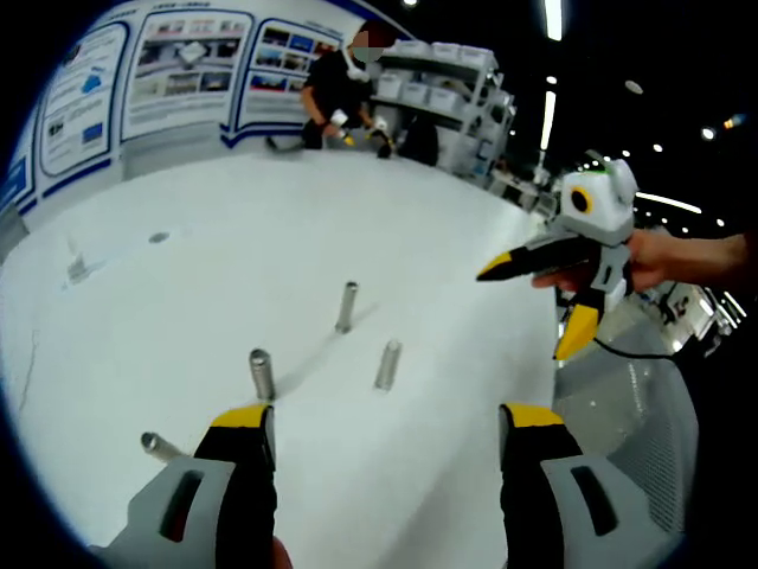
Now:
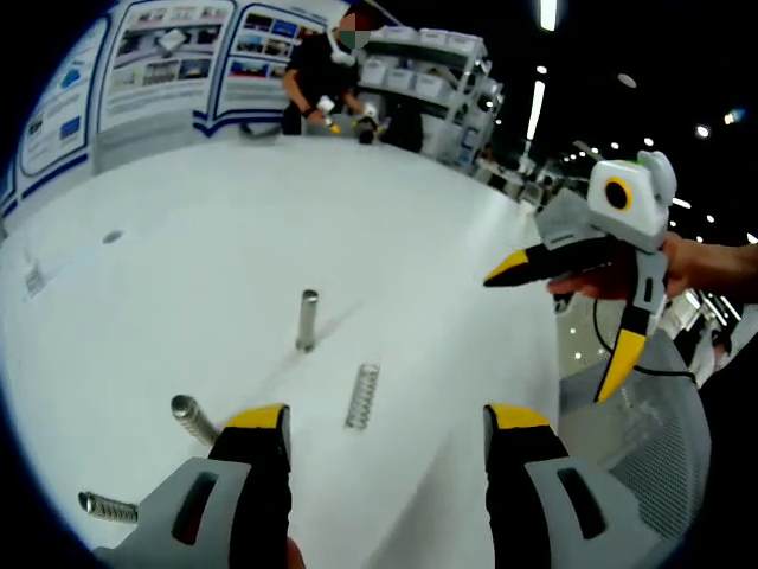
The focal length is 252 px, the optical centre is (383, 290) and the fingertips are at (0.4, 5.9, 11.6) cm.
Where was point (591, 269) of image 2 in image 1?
[570, 266]
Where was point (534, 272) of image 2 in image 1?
[518, 268]
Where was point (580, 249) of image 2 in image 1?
[556, 248]
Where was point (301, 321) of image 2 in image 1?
[342, 308]
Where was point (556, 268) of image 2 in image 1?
[536, 265]
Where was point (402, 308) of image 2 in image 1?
[420, 302]
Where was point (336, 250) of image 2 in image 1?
[363, 255]
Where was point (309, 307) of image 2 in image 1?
[351, 295]
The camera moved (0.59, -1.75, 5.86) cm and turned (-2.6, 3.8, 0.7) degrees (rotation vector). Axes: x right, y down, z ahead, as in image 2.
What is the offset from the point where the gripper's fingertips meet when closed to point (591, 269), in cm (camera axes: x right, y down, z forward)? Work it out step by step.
Same point in image 1: (570, 266)
Lens distortion: too large to triangulate
Estimated depth ≈ 17.6 cm
Right of the camera ≈ 19.6 cm
Down from the camera ≈ -2.0 cm
Offset = (right, down, depth) - fingertips = (19.6, -2.0, 17.6) - (0.4, 5.9, 11.6) = (19.2, -7.9, 6.0) cm
Between the fingers? no
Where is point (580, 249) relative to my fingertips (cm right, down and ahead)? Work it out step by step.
Same point in image 1: (556, 248)
Lens distortion: too large to triangulate
Estimated depth ≈ 17.0 cm
Right of the camera ≈ 17.5 cm
Down from the camera ≈ -3.6 cm
Offset = (right, down, depth) - fingertips = (17.5, -3.6, 17.0) - (0.4, 5.9, 11.6) = (17.1, -9.5, 5.4) cm
Between the fingers? no
